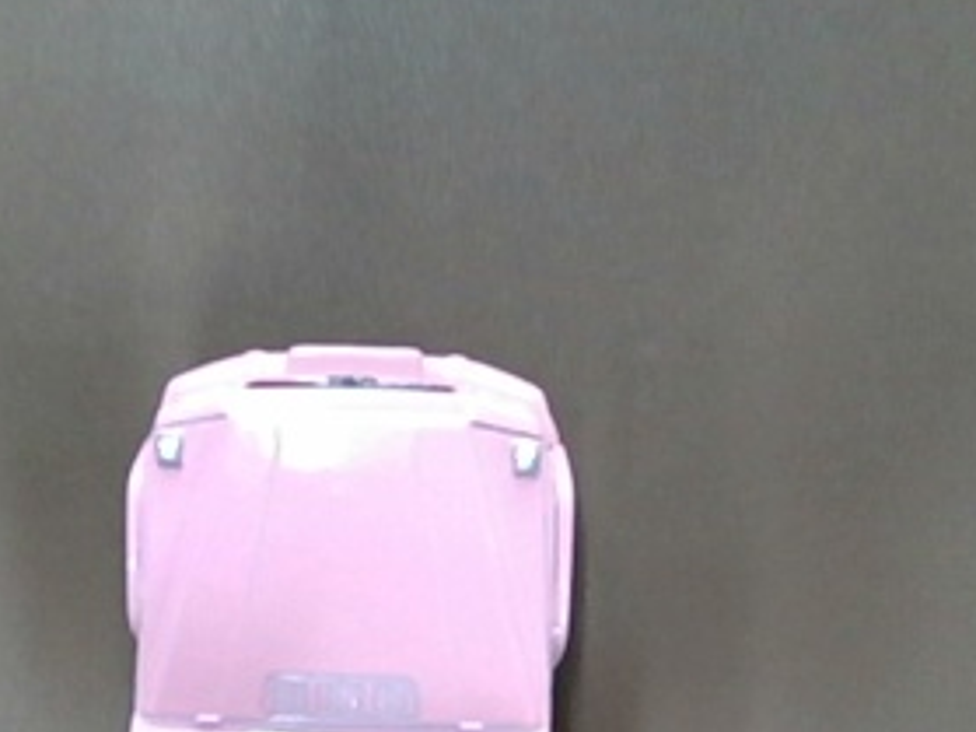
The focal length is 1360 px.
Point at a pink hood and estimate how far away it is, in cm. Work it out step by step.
Position in the image: (348, 569)
Opposite edges: (138, 563), (554, 563)
Apparent size = 554 - 138 = 416 px
Actual size ~ 4.6 cm
Depth = focal length * actual size / apparent size = 1360 * 4.6 / 416 = 15.0 cm
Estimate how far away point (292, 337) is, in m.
0.176
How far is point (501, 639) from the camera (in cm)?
14.8
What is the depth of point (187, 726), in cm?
14.6
